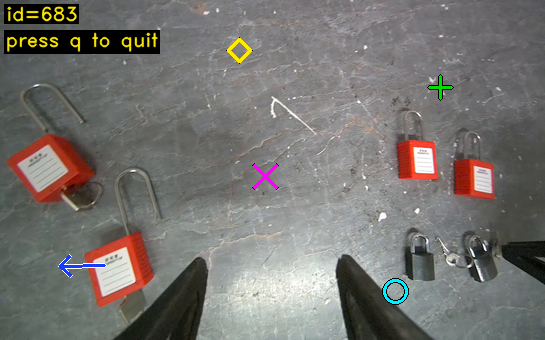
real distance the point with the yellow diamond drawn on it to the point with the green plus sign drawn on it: 295 millimetres.
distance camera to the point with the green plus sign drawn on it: 283 millimetres.
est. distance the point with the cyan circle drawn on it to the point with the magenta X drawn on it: 204 millimetres.
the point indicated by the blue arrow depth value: 179 millimetres.
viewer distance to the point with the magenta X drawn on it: 221 millimetres.
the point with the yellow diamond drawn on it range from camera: 236 millimetres.
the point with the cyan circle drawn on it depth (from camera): 230 millimetres.
